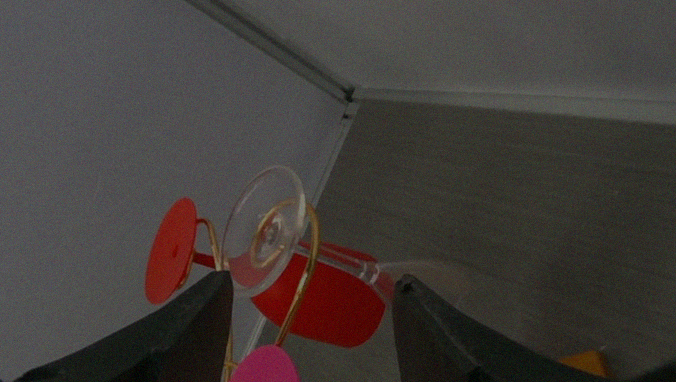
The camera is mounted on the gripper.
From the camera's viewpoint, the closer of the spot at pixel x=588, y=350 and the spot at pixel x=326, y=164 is the spot at pixel x=588, y=350.
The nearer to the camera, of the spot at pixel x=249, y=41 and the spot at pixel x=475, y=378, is the spot at pixel x=475, y=378.
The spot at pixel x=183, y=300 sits 11.3 centimeters from the camera.
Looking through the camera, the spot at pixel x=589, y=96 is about 52.4 centimeters away.
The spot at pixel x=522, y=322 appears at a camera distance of 48.8 centimeters.
